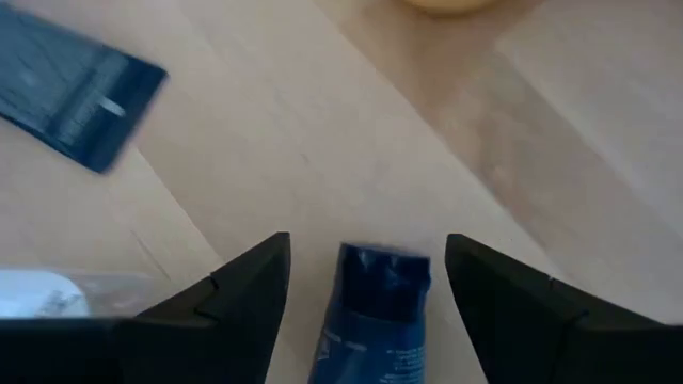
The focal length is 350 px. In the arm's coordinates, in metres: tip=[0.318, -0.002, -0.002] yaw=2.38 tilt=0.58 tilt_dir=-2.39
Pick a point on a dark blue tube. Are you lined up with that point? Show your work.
Dark blue tube: at (372, 309)
Where the gripper would land: (373, 248)
Offset right in the image ≈ -0.002 m
Offset up in the image ≈ -0.017 m
Image right, in the arm's axes = (cos(yaw), sin(yaw)) = (cos(2.38), sin(2.38)) = (-0.724, 0.690)
Image up, in the arm's axes = (-sin(yaw), cos(yaw)) = (-0.690, -0.724)
Move = offset right × image right + offset up × image up = -0.002 × (-0.724, 0.690) + (-0.017) × (-0.690, -0.724) = (0.013, 0.011) m
New position = tip + move = (0.318, -0.002) + (0.013, 0.011) = (0.331, 0.009) m
Distance to move = √(0.013² + 0.011²) = 0.017 m
Lined up (within 0.02 m)? 0.017 < 0.02, so yes
